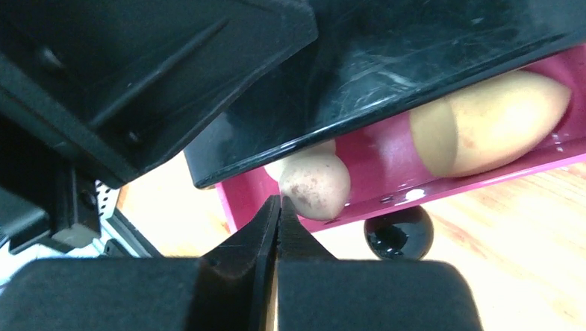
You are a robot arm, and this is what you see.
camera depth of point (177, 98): 4.1 inches
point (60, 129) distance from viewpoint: 3.0 inches
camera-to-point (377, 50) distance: 4.3 inches
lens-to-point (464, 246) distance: 10.7 inches
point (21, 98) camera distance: 2.7 inches
